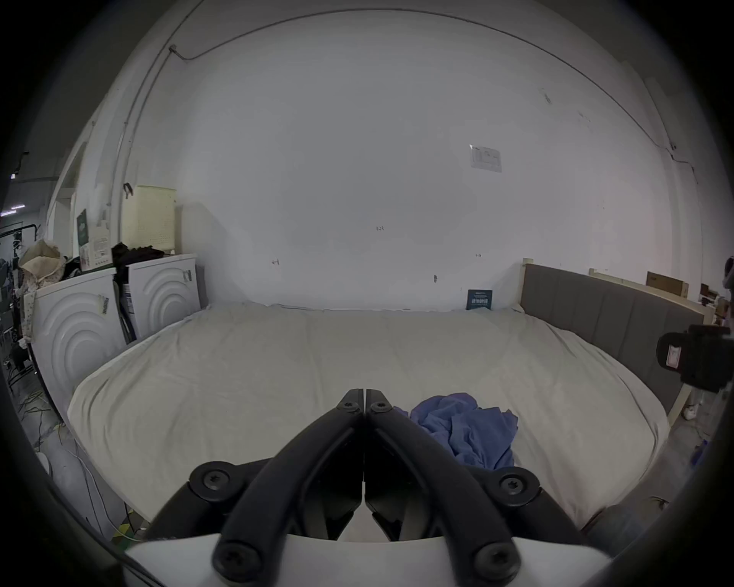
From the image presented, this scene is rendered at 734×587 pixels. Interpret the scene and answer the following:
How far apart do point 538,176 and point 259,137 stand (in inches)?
75.04

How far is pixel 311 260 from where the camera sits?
125.0cm

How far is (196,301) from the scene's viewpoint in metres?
1.187

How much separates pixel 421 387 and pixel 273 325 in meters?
0.671

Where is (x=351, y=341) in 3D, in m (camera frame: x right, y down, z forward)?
(-0.057, 0.174, 0.787)

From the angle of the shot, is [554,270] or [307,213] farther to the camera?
[307,213]

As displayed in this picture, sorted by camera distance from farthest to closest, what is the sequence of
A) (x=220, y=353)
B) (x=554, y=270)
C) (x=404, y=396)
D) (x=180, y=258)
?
(x=180, y=258), (x=554, y=270), (x=220, y=353), (x=404, y=396)

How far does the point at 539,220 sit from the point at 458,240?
0.655 meters

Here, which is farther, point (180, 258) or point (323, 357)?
point (180, 258)

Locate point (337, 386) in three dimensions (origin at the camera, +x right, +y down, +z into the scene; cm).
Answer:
(-7.6, 23.5, 52.0)

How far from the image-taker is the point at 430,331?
88.4cm

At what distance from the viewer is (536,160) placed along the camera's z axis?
102.0 centimetres

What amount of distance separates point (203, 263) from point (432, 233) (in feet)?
5.198

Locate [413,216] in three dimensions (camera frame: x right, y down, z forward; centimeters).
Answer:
(26.4, -44.5, 117.1)

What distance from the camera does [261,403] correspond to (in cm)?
43.2

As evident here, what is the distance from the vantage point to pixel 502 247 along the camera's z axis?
117.8 centimetres

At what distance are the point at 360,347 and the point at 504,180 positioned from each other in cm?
132.2

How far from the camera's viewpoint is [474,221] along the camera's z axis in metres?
1.158

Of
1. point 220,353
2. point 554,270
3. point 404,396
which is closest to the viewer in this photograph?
point 404,396

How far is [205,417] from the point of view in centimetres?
34.8

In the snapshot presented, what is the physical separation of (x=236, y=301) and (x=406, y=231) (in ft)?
3.986

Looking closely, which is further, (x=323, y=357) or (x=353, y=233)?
(x=353, y=233)

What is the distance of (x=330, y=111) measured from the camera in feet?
3.377
